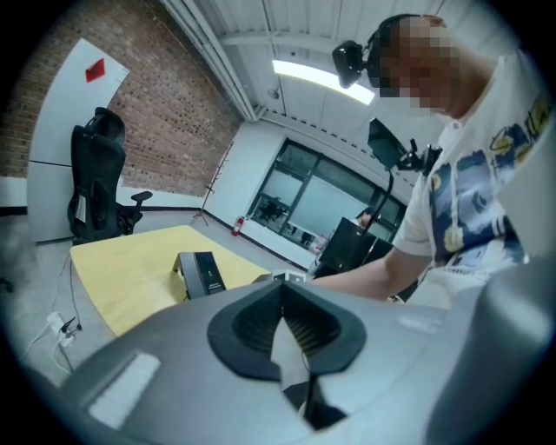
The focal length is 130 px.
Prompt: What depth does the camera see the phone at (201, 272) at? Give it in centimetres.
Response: ~32.8cm.

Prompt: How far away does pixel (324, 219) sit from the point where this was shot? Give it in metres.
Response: ~2.843m.

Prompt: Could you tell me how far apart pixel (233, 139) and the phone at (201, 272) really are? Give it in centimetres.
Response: ~314.3cm.

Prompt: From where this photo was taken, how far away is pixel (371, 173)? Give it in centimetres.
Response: ~236.1cm.

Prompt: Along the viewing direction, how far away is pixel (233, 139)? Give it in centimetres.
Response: ~264.3cm.

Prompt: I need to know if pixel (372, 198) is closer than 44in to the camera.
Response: Nope.

